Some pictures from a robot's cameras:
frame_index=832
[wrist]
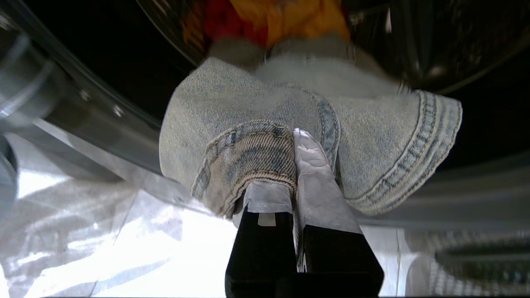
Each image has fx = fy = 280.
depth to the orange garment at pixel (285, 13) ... 0.48 meters
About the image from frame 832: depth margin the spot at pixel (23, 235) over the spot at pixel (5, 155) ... 0.43 meters
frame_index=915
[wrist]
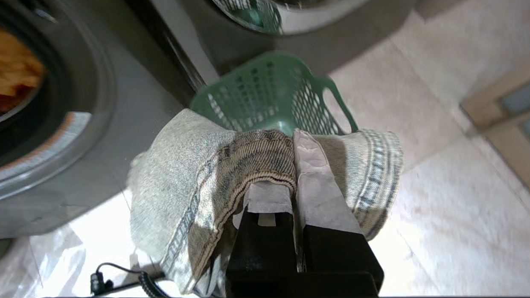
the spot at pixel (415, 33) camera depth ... 0.93 meters
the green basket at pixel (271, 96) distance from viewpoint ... 0.75 meters
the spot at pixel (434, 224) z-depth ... 0.78 meters
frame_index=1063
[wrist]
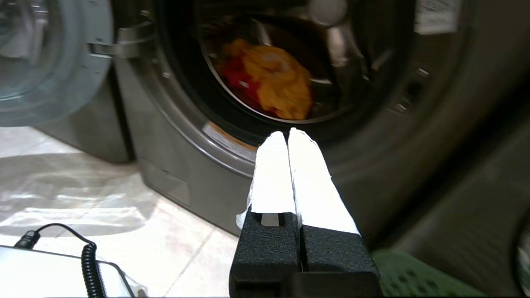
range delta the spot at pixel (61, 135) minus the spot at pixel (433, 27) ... 0.57 meters
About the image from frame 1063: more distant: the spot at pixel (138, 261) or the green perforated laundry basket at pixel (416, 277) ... the spot at pixel (138, 261)
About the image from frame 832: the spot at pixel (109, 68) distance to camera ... 0.27 meters
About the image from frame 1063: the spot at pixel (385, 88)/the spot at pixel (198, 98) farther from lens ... the spot at pixel (198, 98)
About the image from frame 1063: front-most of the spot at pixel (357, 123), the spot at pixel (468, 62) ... the spot at pixel (468, 62)
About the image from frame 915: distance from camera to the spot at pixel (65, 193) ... 0.69 meters
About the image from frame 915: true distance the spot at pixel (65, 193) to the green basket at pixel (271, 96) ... 0.58 meters
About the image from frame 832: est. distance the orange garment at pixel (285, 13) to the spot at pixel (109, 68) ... 0.32 meters
